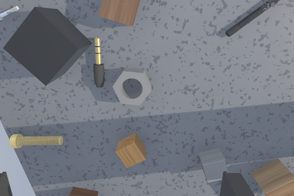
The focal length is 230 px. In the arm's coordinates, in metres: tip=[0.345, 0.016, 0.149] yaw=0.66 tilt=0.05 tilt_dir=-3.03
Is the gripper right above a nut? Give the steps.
Nut: pixel (130, 96)
Spot straight below the gripper: (138, 81)
Error right in the picture ≈ -0.009 m
Error up in the picture ≈ -0.015 m
Picture right, in the arm's axes = (cos(yaw), sin(yaw)) = (cos(0.66), sin(0.66)) = (0.790, 0.613)
Picture up, in the arm's axes = (-sin(yaw), cos(yaw)) = (-0.613, 0.790)
Move = error right × picture right + error up × picture up = -0.009 × (0.790, 0.613) + (-0.015) × (-0.613, 0.790) = (0.002, -0.017) m
New position = tip + move = (0.345, 0.016) + (0.002, -0.017) = (0.347, -0.001) m
Length of the move = √(0.002² + (-0.017)²) = 0.017 m
Lined up (within 0.02 m)? 0.017 < 0.02, so yes
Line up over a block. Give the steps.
Block: pixel (131, 150)
Spot straight below the gripper: (138, 81)
Error right in the picture ≈ -0.007 m
Error up in the picture ≈ -0.079 m
Picture right, in the arm's axes = (cos(yaw), sin(yaw)) = (cos(0.66), sin(0.66)) = (0.790, 0.613)
Picture up, in the arm's axes = (-sin(yaw), cos(yaw)) = (-0.613, 0.790)
Move = error right × picture right + error up × picture up = -0.007 × (0.790, 0.613) + (-0.079) × (-0.613, 0.790) = (0.043, -0.067) m
New position = tip + move = (0.345, 0.016) + (0.043, -0.067) = (0.388, -0.051) m
Length of the move = √(0.043² + (-0.067)²) = 0.080 m
Lined up already (within 0.02 m)? 0.080 ≥ 0.02, so no
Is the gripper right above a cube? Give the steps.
Cube: pixel (47, 44)
Spot straight below the gripper: (138, 81)
Error right in the picture ≈ -0.082 m
Error up in the picture ≈ 0.050 m
Picture right, in the arm's axes = (cos(yaw), sin(yaw)) = (cos(0.66), sin(0.66)) = (0.790, 0.613)
Picture up, in the arm's axes = (-sin(yaw), cos(yaw)) = (-0.613, 0.790)
Move = error right × picture right + error up × picture up = -0.082 × (0.790, 0.613) + 0.050 × (-0.613, 0.790) = (-0.095, -0.011) m
New position = tip + move = (0.345, 0.016) + (-0.095, -0.011) = (0.250, 0.005) m
Length of the move = √((-0.095)² + (-0.011)²) = 0.096 m
Lined up (within 0.02 m)? 0.096 ≥ 0.02, so no
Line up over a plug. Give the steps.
Plug: pixel (98, 65)
Spot straight below the gripper: (138, 81)
Error right in the picture ≈ -0.044 m
Error up in the picture ≈ 0.022 m
Picture right, in the arm's axes = (cos(yaw), sin(yaw)) = (cos(0.66), sin(0.66)) = (0.790, 0.613)
Picture up, in the arm's axes = (-sin(yaw), cos(yaw)) = (-0.613, 0.790)
Move = error right × picture right + error up × picture up = -0.044 × (0.790, 0.613) + 0.022 × (-0.613, 0.790) = (-0.048, -0.010) m
New position = tip + move = (0.345, 0.016) + (-0.048, -0.010) = (0.297, 0.006) m
Length of the move = √((-0.048)² + (-0.010)²) = 0.049 m
Lined up already (within 0.02 m)? 0.049 ≥ 0.02, so no
